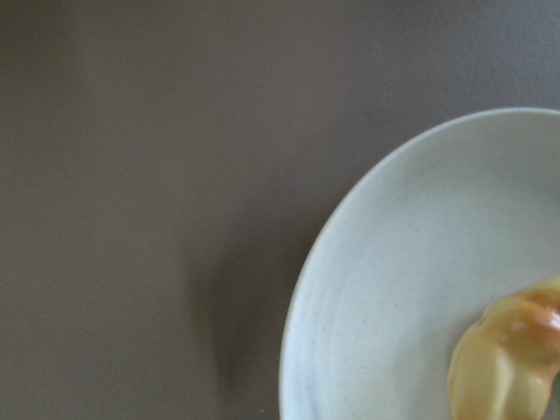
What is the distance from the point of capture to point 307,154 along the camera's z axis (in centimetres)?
18.3

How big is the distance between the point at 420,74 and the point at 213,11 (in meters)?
0.095

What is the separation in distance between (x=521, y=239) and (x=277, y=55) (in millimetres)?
135

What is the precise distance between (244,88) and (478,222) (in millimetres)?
117

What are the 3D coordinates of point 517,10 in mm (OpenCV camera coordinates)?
(112, -94, 203)

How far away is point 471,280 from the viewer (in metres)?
0.187

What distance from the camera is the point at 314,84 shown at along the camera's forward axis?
186 millimetres

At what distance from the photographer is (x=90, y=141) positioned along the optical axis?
0.170 meters

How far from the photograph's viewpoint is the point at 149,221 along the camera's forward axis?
0.563 feet

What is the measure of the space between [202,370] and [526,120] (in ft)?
0.537

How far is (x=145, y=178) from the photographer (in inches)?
6.80

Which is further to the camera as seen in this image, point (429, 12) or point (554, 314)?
point (429, 12)

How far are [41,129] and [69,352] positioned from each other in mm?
88

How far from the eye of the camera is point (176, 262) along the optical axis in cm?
17.2

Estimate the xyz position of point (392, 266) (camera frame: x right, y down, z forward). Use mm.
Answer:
(48, 24, 182)

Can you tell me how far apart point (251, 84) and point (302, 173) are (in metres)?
0.044

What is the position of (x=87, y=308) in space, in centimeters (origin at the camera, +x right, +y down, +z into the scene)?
(-7.5, 3.8, 16.6)

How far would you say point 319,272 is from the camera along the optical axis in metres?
0.162

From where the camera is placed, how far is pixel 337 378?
175mm

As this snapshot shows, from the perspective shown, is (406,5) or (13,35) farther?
(406,5)

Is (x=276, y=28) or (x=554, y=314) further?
(x=276, y=28)
